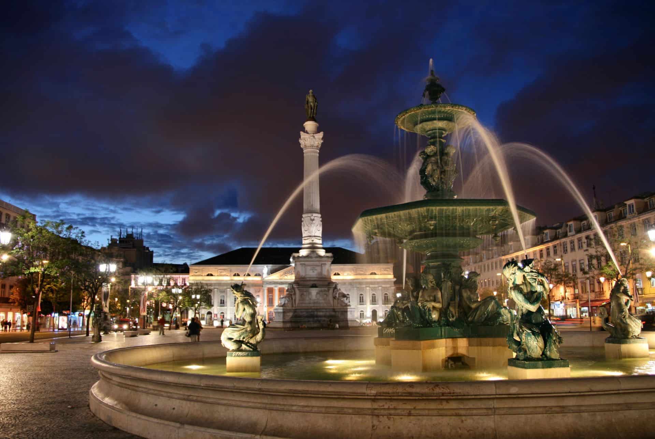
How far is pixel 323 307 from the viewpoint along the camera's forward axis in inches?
2461

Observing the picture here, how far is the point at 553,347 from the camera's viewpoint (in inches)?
313

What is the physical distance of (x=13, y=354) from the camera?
23.6 meters

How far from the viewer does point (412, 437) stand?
19.9 feet

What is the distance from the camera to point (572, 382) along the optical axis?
6023mm

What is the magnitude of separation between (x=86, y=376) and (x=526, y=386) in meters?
13.1

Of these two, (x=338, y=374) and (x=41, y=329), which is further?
(x=41, y=329)

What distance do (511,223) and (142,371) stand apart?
8.90m

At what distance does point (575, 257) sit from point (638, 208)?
15860 millimetres

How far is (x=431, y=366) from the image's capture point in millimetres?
10742

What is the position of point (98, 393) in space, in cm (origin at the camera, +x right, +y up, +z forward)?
(-400, -304, 945)

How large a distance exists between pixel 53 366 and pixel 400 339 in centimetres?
1311

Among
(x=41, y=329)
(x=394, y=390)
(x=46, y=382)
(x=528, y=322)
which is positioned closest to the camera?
(x=394, y=390)

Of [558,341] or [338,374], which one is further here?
[338,374]

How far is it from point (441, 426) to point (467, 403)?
0.39 metres

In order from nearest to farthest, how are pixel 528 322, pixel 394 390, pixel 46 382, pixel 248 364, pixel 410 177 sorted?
pixel 394 390 < pixel 528 322 < pixel 248 364 < pixel 46 382 < pixel 410 177

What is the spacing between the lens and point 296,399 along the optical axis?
630 centimetres

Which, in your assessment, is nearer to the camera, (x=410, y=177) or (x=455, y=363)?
(x=455, y=363)

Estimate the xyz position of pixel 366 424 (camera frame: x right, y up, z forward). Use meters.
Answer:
(0.44, -2.32, 6.15)

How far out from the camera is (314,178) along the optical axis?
6681cm

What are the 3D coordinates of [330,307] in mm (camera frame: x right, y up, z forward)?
(376, -10167, 62719)

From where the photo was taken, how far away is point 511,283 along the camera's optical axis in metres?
8.41

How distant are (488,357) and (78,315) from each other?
76.3 metres
